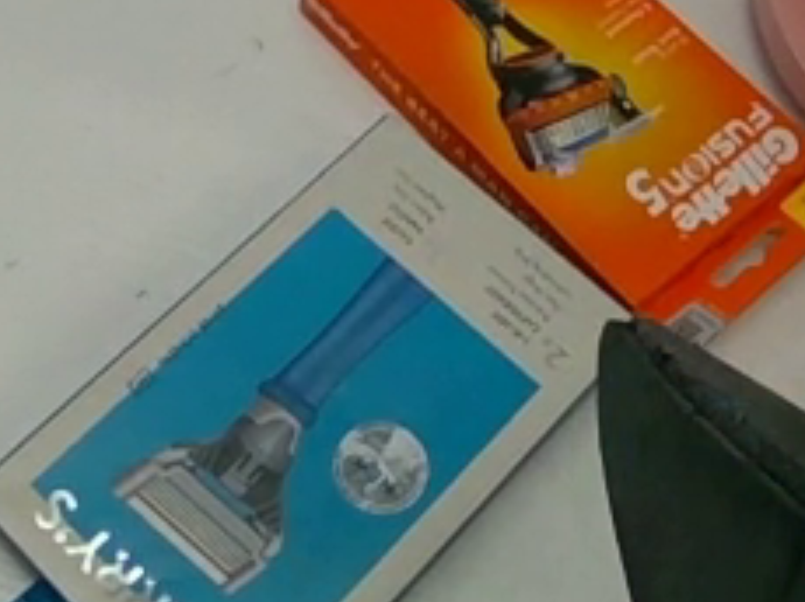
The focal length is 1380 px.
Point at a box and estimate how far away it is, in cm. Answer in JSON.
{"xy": [239, 495], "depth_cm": 41.0}
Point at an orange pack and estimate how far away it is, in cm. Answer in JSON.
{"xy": [474, 5], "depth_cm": 50.8}
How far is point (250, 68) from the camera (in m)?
0.520
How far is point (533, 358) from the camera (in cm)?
43.4
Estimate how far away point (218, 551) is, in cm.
40.2
